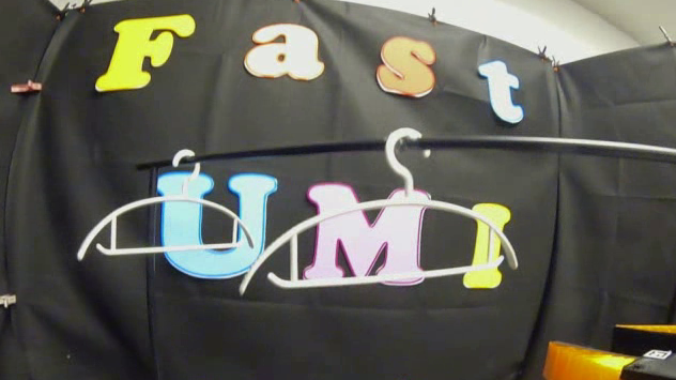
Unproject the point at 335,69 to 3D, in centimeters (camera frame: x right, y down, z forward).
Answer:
(-0.1, -44.4, 104.0)

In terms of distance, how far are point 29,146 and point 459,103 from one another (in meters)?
1.394

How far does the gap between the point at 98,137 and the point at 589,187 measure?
1.614 metres

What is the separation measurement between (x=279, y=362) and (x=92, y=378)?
1.979ft

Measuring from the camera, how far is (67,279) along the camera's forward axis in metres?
0.709

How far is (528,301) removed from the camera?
1.021m

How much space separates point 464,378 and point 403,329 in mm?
350

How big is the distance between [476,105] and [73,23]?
4.990ft

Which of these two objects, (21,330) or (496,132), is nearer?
(21,330)

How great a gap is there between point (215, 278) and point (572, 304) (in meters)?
1.208

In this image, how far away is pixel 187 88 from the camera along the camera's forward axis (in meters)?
0.909

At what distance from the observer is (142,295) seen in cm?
77.0

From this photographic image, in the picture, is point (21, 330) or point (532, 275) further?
point (532, 275)

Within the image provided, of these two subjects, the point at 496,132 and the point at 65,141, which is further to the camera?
the point at 496,132

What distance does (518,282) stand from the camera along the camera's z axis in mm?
1013

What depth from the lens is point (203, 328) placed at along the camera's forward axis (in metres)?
0.782

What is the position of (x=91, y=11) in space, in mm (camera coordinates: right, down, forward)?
(-884, -825, 865)

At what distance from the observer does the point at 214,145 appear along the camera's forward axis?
2.949ft

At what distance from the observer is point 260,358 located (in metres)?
0.797

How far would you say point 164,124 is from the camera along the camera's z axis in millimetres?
869

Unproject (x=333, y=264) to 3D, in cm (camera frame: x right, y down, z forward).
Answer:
(-1.1, 22.1, 87.1)
